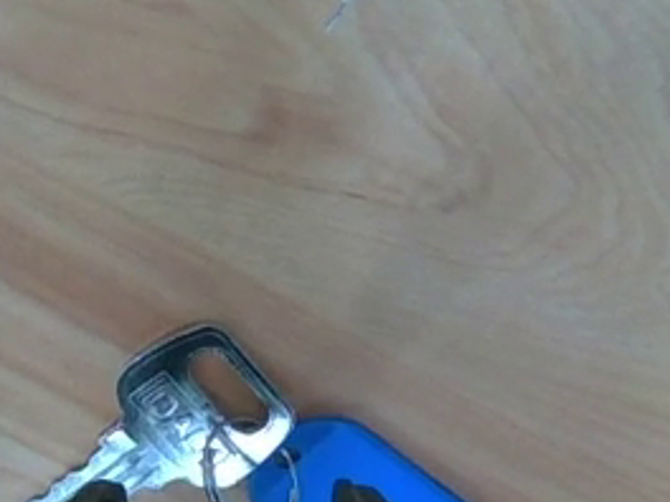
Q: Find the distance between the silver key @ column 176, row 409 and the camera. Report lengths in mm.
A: 156
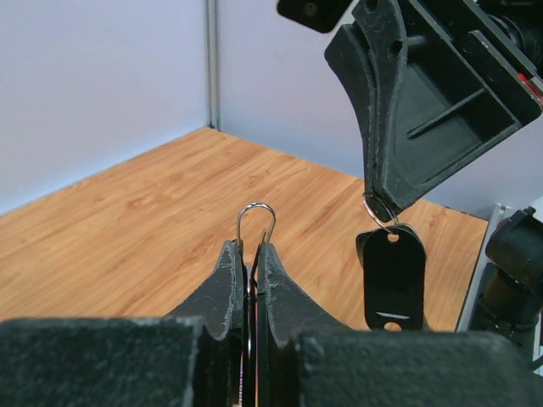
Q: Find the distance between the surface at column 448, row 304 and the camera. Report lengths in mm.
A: 520
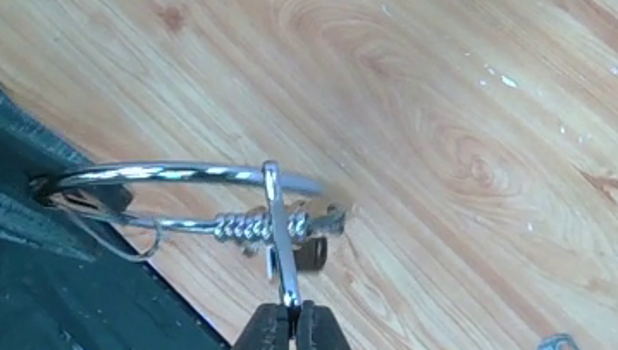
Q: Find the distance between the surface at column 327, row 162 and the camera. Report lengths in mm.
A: 420
